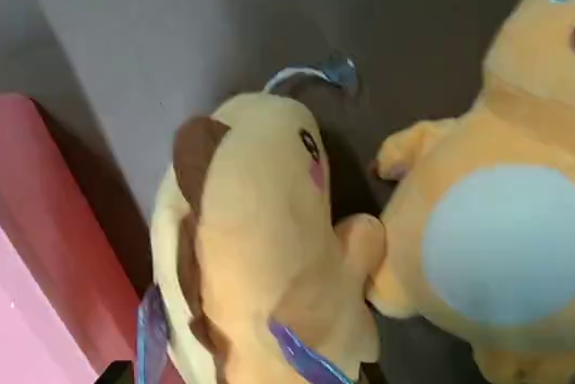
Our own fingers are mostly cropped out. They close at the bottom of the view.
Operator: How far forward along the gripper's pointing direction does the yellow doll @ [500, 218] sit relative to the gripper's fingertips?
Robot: Approx. 0.067 meters.
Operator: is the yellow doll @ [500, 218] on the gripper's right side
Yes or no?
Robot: Yes
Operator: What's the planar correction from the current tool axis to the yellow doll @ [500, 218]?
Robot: Right: 0.124 meters, then up: 0.051 meters.
